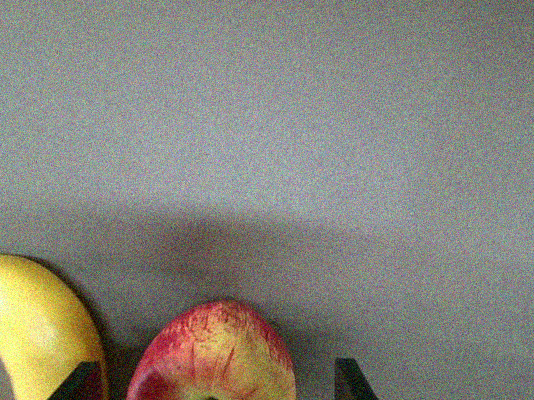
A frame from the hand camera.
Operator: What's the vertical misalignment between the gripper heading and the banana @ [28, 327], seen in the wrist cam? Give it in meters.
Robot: 0.014 metres up
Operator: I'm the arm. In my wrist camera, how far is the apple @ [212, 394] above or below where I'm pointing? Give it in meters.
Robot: 0.005 metres down
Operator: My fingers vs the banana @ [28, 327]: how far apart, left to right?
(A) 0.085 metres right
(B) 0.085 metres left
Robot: B
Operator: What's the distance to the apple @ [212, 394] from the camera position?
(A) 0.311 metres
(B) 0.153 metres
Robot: B
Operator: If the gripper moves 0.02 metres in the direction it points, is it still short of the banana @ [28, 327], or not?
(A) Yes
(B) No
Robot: B
